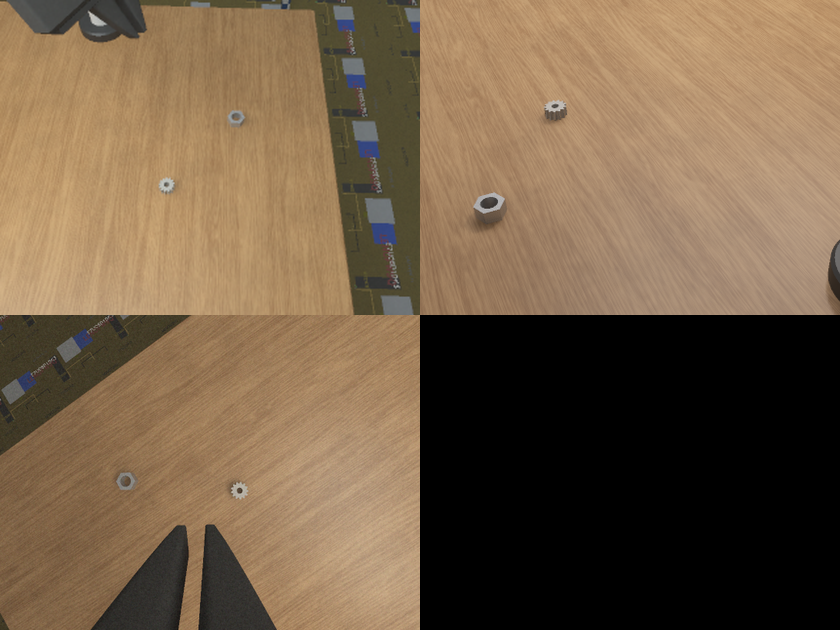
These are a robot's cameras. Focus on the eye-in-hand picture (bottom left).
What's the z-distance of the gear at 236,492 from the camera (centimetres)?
approx. 39.6 centimetres
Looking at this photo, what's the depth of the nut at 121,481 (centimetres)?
approx. 42.5 centimetres
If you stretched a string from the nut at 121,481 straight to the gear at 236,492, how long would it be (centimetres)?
approx. 17.5 centimetres
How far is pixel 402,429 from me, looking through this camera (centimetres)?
approx. 37.5 centimetres
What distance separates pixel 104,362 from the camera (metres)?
approx. 1.277 metres
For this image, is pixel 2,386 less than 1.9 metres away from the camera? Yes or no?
yes
